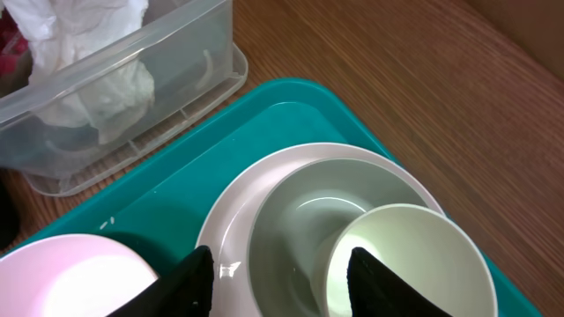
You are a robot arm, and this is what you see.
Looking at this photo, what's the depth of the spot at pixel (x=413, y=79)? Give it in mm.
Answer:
273
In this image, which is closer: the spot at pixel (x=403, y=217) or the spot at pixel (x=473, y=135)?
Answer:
spot at pixel (x=403, y=217)
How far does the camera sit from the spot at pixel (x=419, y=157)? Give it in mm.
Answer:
248
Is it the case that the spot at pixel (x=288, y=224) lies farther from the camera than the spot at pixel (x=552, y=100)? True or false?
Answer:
False
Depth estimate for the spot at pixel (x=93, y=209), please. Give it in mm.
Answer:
201
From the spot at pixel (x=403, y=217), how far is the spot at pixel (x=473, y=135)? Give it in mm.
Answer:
177
